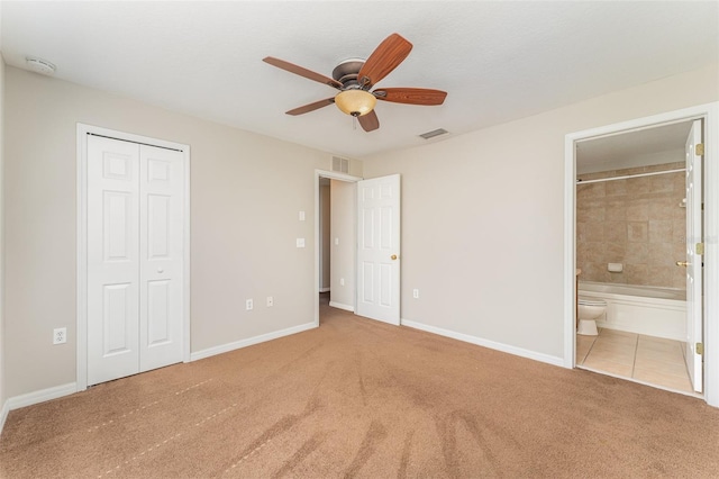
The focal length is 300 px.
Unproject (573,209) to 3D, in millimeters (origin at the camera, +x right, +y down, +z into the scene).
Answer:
(1989, -277, 2781)

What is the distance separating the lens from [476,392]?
2.33m

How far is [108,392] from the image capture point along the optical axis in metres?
2.33

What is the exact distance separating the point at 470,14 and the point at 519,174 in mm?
1902

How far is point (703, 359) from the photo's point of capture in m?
2.21

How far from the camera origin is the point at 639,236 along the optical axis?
4547 millimetres

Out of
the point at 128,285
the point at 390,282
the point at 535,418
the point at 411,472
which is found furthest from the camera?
the point at 390,282

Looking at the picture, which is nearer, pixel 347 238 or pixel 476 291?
pixel 476 291

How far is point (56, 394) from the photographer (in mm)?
2279

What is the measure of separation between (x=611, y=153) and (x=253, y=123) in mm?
4658

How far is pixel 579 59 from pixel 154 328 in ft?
13.2

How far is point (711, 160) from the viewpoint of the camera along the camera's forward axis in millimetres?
2160

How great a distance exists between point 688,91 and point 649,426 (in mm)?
2405

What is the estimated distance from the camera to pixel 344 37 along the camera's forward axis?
1.79 meters

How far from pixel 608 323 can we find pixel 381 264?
10.1ft

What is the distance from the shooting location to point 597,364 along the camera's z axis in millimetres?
2832

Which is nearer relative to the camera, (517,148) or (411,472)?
(411,472)

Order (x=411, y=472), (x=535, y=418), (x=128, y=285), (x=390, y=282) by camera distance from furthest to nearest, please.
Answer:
1. (x=390, y=282)
2. (x=128, y=285)
3. (x=535, y=418)
4. (x=411, y=472)

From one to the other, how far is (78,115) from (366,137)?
8.72 feet

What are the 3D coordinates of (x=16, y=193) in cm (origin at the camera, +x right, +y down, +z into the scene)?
(-245, -33, 214)

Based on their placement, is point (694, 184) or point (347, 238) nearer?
point (694, 184)

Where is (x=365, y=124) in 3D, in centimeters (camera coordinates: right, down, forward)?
(5, -92, 240)

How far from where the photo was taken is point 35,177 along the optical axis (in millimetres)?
2207
